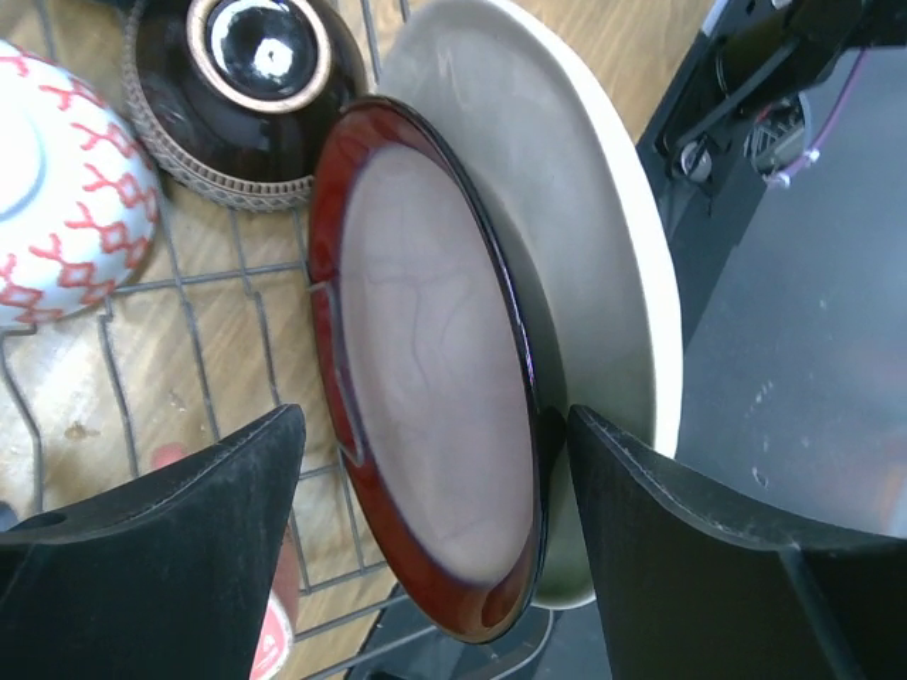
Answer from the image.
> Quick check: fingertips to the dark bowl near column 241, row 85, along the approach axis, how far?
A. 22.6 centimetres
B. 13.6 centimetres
B.
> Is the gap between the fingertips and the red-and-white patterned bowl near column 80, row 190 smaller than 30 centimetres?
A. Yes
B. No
A.
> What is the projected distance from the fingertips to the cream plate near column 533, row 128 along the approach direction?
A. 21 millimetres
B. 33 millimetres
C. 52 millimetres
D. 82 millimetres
B.
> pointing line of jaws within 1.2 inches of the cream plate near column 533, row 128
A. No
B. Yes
A.
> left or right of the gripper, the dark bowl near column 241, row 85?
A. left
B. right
A.
